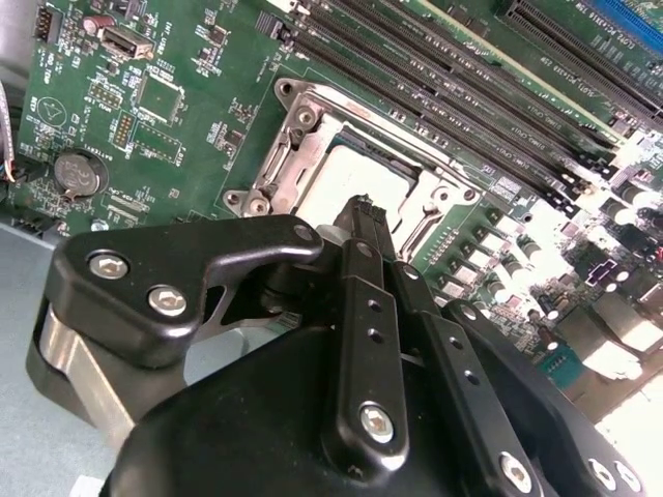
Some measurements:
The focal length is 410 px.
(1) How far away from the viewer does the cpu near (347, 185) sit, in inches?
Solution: Approximately 7.1 in
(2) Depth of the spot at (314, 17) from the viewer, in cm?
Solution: Approximately 15.2 cm
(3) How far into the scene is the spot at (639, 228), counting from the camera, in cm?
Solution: Approximately 19.5 cm
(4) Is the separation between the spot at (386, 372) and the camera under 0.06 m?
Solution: No
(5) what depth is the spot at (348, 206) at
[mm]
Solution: Approximately 161 mm
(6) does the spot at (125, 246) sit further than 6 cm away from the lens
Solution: Yes
